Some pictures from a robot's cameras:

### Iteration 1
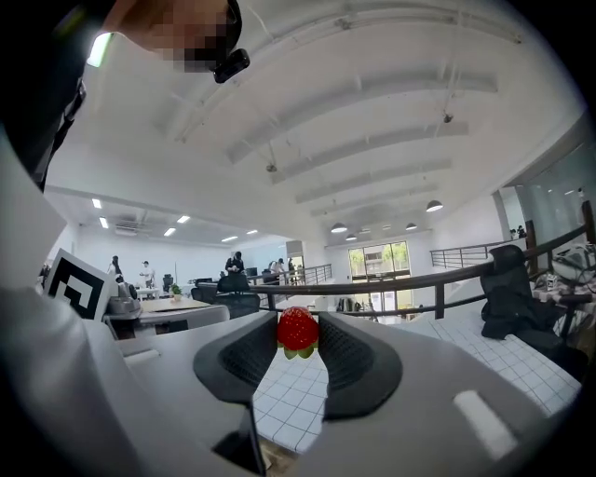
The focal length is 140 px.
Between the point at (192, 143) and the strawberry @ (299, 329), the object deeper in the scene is the point at (192, 143).

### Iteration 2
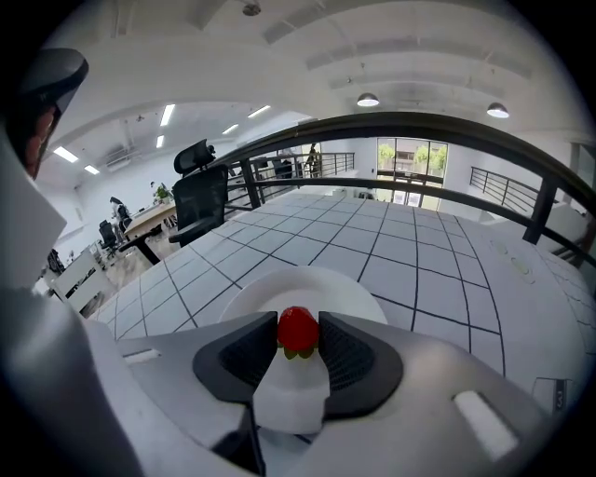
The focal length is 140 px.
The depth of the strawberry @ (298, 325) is 0.09 m.
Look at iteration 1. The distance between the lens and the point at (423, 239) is 5.27 m.
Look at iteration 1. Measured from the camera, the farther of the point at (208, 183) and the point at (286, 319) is the point at (208, 183).
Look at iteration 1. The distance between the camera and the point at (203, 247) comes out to 6.33 m.
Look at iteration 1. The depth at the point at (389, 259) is 6.21 m.
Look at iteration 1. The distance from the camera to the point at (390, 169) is 3.65 m.
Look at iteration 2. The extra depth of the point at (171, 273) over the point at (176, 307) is 0.06 m.
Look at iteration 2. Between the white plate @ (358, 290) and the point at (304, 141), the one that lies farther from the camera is the point at (304, 141).
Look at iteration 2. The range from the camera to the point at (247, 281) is 0.18 m.
